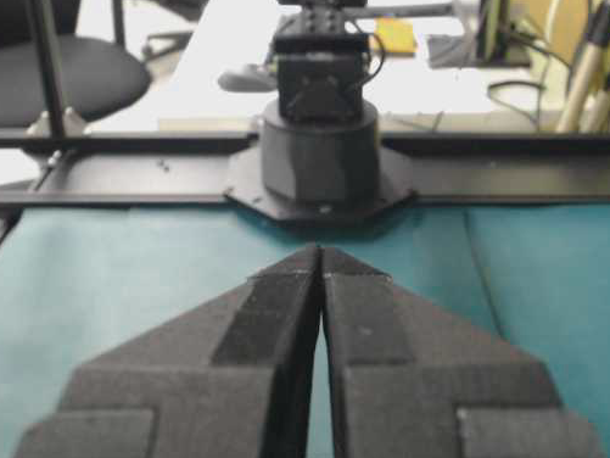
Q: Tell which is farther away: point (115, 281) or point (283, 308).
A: point (115, 281)
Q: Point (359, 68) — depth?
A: Approximately 70.4 centimeters.
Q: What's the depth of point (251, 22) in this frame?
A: 171.6 centimeters.
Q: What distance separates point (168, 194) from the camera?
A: It's roughly 84.9 centimeters from the lens.
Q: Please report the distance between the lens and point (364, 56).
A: 70.8 centimeters.
